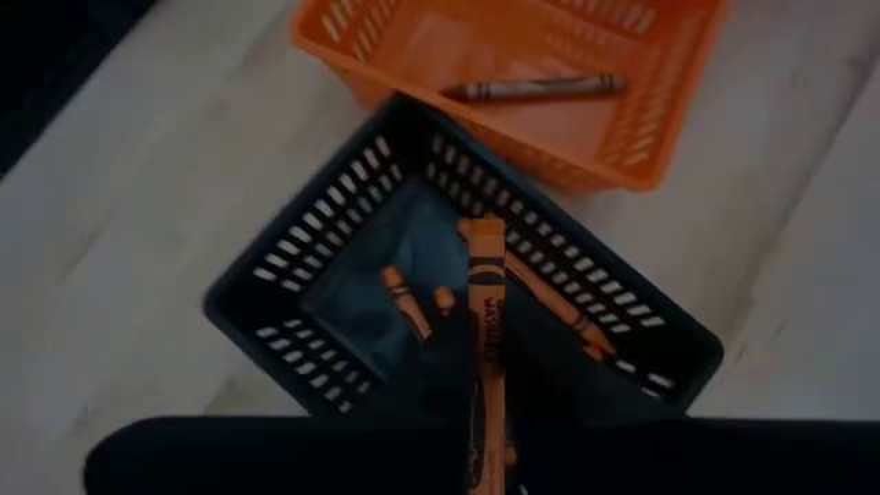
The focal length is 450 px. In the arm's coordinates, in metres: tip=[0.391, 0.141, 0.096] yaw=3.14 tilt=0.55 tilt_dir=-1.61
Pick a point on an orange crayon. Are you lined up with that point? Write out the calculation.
Orange crayon: at (480, 297)
Going straight down, the gripper lands at: (463, 330)
Offset right in the image ≈ -0.003 m
Offset up in the image ≈ 0.006 m
Image right, in the arm's axes = (cos(yaw), sin(yaw)) = (cos(3.14), sin(3.14)) = (-1.000, 0.002)
Image up, in the arm's axes = (-sin(yaw), cos(yaw)) = (-0.002, -1.000)
Move = offset right × image right + offset up × image up = -0.003 × (-1.000, 0.002) + 0.006 × (-0.002, -1.000) = (0.003, -0.006) m
Goal = tip + move = (0.391, 0.141) + (0.003, -0.006) = (0.394, 0.135) m
Distance to move = √(0.003² + (-0.006)²) = 0.007 m
Lined up (within 0.02 m)? 0.007 < 0.02, so yes
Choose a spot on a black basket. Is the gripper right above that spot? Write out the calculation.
Black basket: at (288, 297)
Going straight down, the gripper lands at: (463, 330)
Offset right in the image ≈ -0.079 m
Offset up in the image ≈ 0.014 m
Image right, in the arm's axes = (cos(yaw), sin(yaw)) = (cos(3.14), sin(3.14)) = (-1.000, 0.002)
Image up, in the arm's axes = (-sin(yaw), cos(yaw)) = (-0.002, -1.000)
Move = offset right × image right + offset up × image up = -0.079 × (-1.000, 0.002) + 0.014 × (-0.002, -1.000) = (0.079, -0.014) m
Goal = tip + move = (0.391, 0.141) + (0.079, -0.014) = (0.470, 0.127) m
Distance to move = √(0.079² + (-0.014)²) = 0.080 m
Lined up (within 0.02 m)? 0.080 ≥ 0.02, so no
